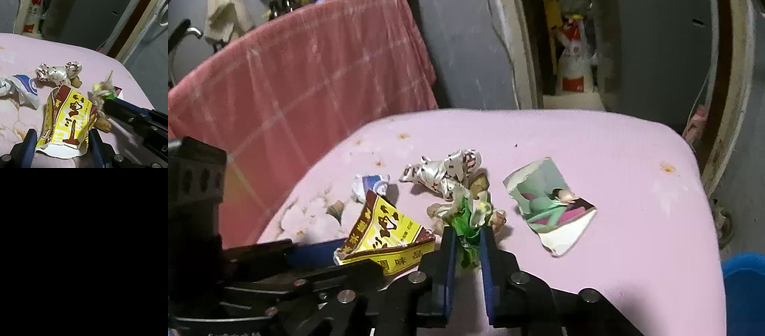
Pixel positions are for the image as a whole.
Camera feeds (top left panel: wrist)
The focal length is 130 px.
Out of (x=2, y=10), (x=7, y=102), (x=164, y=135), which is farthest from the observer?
(x=2, y=10)

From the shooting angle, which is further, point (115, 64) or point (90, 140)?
point (115, 64)

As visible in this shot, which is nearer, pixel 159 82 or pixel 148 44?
pixel 159 82

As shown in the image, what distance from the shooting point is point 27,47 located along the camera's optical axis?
20.7 cm

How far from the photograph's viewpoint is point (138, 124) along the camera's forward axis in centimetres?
12.1

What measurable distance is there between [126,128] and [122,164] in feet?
0.35

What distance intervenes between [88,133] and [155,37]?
3.164 ft

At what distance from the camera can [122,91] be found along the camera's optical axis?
239 millimetres

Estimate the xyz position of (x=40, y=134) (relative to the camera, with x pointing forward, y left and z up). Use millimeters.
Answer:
(108, 38, -45)

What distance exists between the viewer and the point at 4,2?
0.40 meters

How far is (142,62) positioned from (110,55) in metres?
0.25

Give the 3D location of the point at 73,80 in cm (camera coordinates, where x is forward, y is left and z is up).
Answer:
(19.5, 1.5, 0.5)

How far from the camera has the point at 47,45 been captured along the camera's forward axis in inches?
9.73

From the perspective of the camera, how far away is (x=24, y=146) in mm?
78

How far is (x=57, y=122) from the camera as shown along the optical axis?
0.11m

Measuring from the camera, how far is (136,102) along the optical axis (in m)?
0.24

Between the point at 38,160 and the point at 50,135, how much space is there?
0.94 inches

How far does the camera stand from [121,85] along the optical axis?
252 millimetres

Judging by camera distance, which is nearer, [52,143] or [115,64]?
[52,143]

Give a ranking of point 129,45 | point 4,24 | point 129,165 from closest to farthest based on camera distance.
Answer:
1. point 129,165
2. point 4,24
3. point 129,45

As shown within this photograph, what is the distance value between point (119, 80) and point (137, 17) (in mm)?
765

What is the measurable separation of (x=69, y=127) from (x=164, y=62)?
884 mm

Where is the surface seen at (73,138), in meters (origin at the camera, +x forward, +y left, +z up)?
(0.108, 0.008, -0.047)
